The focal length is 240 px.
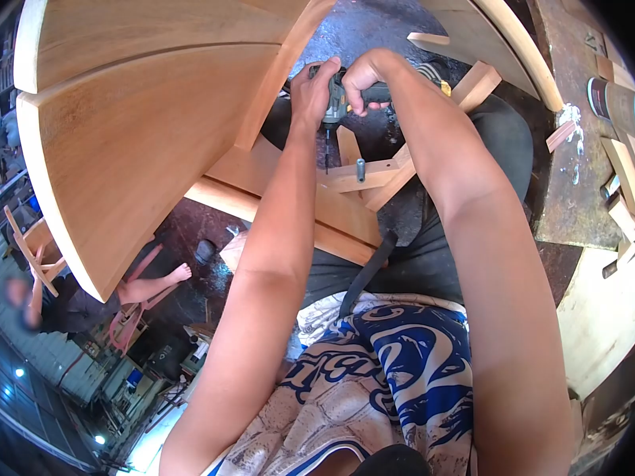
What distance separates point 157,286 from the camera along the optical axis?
1.511 metres

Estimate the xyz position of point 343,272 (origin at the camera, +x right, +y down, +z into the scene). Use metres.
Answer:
(0.048, 0.063, 0.443)

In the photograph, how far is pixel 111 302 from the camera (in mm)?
1049

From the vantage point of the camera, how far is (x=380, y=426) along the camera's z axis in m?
0.152

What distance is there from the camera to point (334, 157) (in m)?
0.899

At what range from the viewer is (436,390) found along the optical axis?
0.157 m

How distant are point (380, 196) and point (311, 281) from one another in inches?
8.74

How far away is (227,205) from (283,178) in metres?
0.095

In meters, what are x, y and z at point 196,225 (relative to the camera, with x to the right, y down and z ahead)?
(-0.773, -0.088, 1.435)

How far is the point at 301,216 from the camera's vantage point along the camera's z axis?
0.279 m

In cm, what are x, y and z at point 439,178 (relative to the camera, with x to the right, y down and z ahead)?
(11.2, -5.5, 19.9)

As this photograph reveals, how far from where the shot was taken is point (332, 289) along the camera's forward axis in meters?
0.454

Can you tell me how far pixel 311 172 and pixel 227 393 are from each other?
0.915 ft

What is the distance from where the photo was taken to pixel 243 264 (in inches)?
10.03

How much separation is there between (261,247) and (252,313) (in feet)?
0.248

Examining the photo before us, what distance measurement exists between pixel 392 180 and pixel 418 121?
0.830 feet

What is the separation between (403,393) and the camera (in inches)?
6.66
